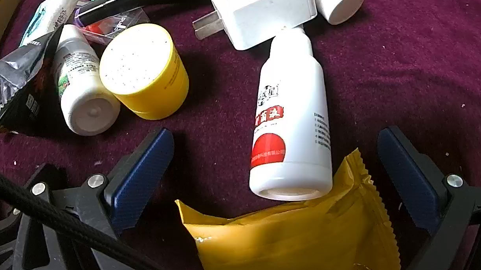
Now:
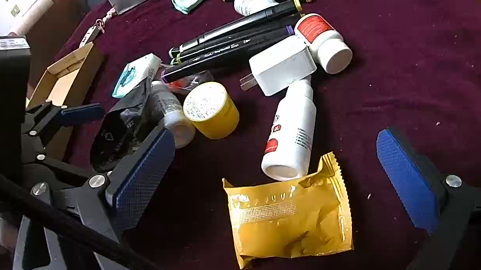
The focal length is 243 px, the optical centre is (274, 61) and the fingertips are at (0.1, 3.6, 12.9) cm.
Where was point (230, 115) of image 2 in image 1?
[177, 81]
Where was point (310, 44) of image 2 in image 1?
out of view
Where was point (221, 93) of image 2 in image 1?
[164, 44]
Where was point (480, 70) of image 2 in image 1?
out of view
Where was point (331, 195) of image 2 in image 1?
[371, 219]
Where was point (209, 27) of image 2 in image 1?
out of view
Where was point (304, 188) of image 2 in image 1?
[336, 218]
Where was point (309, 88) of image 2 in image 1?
[309, 42]
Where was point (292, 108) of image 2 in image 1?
[295, 76]
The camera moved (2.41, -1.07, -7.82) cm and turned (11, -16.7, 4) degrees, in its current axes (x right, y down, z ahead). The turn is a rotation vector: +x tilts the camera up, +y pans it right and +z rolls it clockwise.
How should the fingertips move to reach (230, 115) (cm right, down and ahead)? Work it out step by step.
In image 1: (177, 81)
Lens distortion: too large to triangulate
Estimated depth ≈ 19.0 cm
Right of the camera ≈ -3.5 cm
Down from the camera ≈ 4.4 cm
From the fingertips = (right, down, depth) - fingertips = (-3.5, 4.4, 19.0) - (0.1, 3.6, 12.9) = (-3.6, 0.8, 6.1) cm
Between the fingers? no
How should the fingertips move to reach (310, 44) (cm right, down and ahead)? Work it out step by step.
In image 1: out of view, so can't triangulate
Estimated depth ≈ 20.7 cm
Right of the camera = (x - centre x) · depth / focal length = (310 - 274) · 20.7 / 243 = 3.1 cm
Down from the camera = (y - centre y) · depth / focal length = (44 - 61) · 20.7 / 243 = -1.4 cm
From the fingertips = (right, down, depth) - fingertips = (3.1, -1.4, 20.7) - (0.1, 3.6, 12.9) = (3.0, -5.0, 7.8) cm
Between the fingers? no
